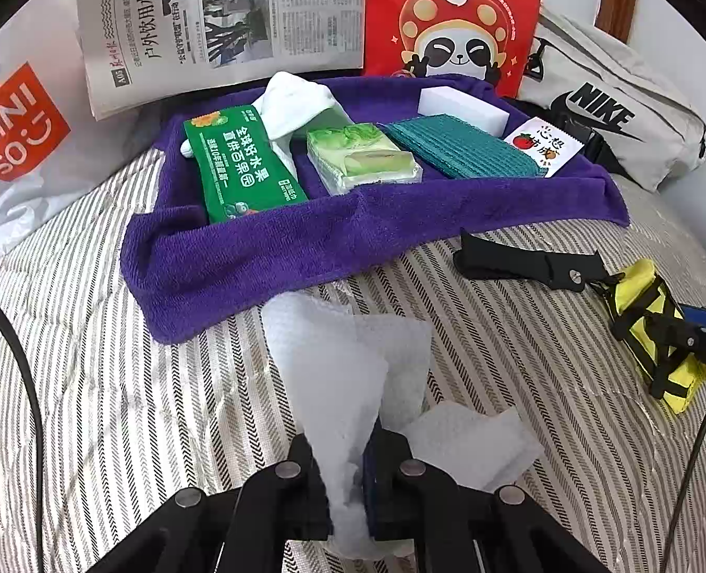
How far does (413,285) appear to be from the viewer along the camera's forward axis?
165 mm

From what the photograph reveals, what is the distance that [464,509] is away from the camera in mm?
56

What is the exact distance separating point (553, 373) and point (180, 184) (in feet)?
0.77

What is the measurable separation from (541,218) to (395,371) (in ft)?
0.55

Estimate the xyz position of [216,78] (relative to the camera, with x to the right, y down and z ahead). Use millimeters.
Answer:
(-123, -198, 232)

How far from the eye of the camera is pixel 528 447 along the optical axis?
0.372ft

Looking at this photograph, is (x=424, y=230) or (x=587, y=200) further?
(x=587, y=200)

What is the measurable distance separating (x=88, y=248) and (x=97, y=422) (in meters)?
0.14

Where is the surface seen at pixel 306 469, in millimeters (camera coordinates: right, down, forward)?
(-13, 50, 76)

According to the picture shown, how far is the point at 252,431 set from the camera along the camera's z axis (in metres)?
0.12

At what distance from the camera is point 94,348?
0.436ft

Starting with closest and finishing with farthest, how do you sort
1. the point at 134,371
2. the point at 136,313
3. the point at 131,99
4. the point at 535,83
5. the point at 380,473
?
1. the point at 380,473
2. the point at 134,371
3. the point at 136,313
4. the point at 131,99
5. the point at 535,83

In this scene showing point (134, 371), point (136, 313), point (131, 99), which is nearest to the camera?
point (134, 371)

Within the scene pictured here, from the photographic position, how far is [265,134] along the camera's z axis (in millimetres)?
196

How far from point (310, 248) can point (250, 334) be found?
1.95 inches

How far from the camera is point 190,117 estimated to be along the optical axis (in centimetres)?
23.0

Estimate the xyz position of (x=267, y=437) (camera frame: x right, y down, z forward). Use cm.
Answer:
(-3.5, 6.0, 11.5)

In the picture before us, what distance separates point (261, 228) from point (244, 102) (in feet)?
0.65

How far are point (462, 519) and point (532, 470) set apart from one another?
0.08 m

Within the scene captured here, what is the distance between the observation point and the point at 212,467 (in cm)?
10.5

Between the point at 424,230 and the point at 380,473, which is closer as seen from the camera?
the point at 380,473

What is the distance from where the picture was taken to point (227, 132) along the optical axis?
0.630 ft

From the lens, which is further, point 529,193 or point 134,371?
point 529,193
